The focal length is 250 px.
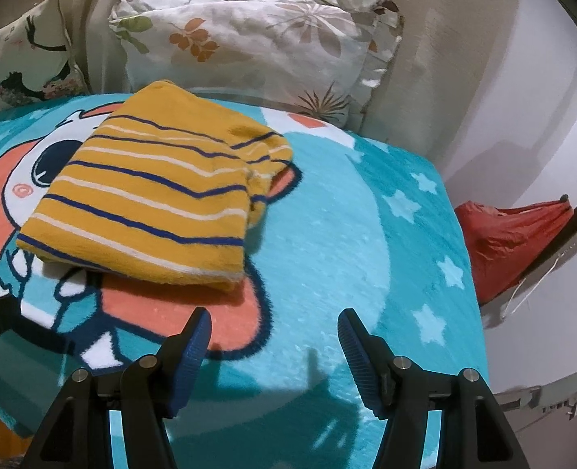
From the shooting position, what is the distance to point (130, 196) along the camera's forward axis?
16.0 centimetres

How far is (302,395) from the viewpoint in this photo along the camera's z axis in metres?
0.158

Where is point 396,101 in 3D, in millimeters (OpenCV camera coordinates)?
(185, -224, 352)

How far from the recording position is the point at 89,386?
1.93 inches

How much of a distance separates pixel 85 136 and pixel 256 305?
0.340 meters

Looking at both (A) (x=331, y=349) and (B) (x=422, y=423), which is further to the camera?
(A) (x=331, y=349)

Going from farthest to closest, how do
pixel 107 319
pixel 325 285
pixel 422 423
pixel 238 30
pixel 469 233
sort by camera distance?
pixel 469 233 → pixel 238 30 → pixel 325 285 → pixel 107 319 → pixel 422 423

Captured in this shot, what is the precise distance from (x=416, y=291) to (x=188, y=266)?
8.90 inches

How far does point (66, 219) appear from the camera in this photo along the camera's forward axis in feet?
0.432

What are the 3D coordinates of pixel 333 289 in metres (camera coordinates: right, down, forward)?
(0.040, 0.048, 0.216)

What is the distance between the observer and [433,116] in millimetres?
360

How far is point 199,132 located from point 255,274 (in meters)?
0.155

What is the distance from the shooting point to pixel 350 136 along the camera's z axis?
1.256 ft

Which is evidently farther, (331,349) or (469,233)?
(469,233)

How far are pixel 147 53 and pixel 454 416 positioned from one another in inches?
20.17

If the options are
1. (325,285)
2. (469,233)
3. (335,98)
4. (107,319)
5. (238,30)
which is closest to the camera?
(107,319)

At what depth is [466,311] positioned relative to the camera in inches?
9.73

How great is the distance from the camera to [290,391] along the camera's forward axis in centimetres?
15.8

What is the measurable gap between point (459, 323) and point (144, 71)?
606 mm

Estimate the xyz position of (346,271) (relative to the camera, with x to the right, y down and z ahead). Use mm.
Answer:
(55, 34, 230)

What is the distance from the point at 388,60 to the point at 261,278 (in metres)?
0.361

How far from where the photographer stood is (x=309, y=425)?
145 mm
